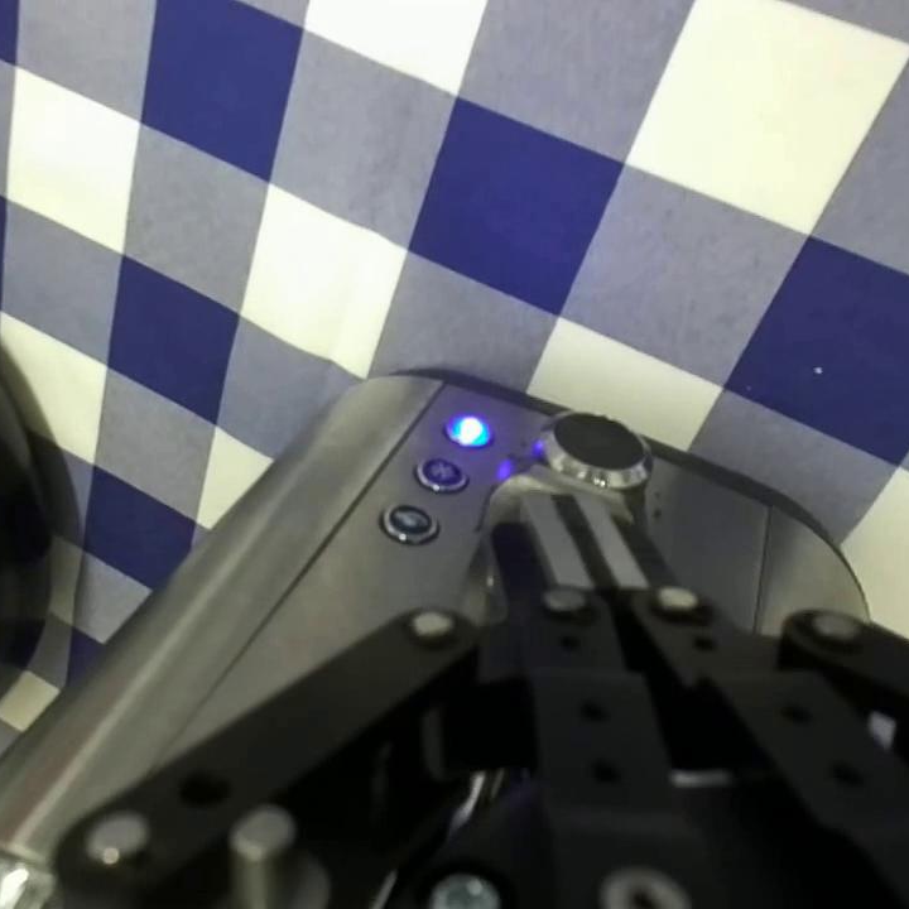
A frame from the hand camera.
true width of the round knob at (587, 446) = 23 millimeters
